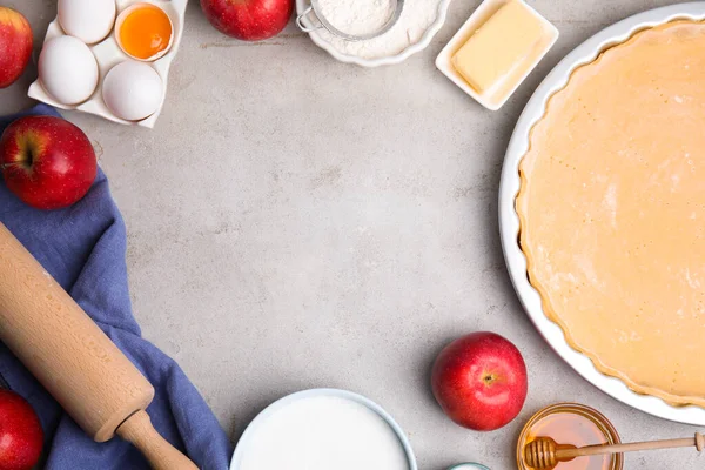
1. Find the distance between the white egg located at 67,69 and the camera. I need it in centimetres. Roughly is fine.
87 centimeters
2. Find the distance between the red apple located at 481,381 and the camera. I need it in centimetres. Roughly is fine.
86 centimeters
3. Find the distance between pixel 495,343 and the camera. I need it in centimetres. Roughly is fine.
87 centimeters
